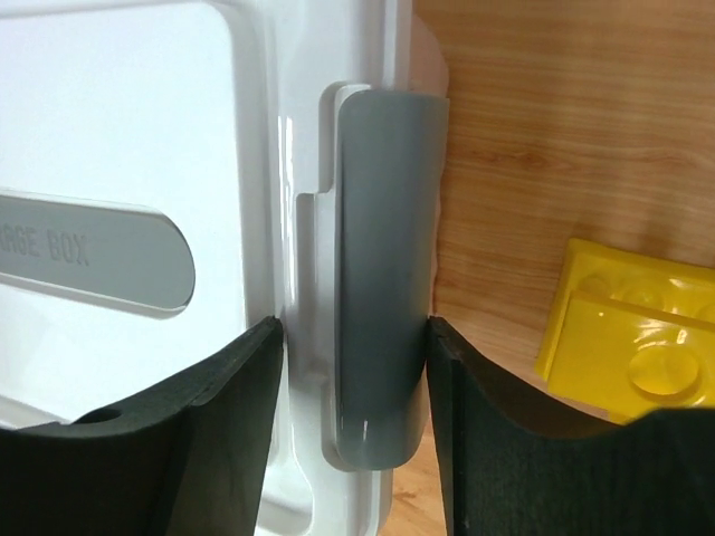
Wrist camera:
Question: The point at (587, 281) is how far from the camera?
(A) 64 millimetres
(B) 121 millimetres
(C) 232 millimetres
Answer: C

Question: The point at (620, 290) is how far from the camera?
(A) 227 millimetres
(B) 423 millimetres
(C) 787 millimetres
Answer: A

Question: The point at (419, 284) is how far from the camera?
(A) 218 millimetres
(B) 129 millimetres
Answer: B

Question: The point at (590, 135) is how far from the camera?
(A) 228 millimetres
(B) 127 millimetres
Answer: A

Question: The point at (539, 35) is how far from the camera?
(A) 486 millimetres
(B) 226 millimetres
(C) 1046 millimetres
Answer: B

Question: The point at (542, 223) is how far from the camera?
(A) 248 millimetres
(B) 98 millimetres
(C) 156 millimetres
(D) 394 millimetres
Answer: A

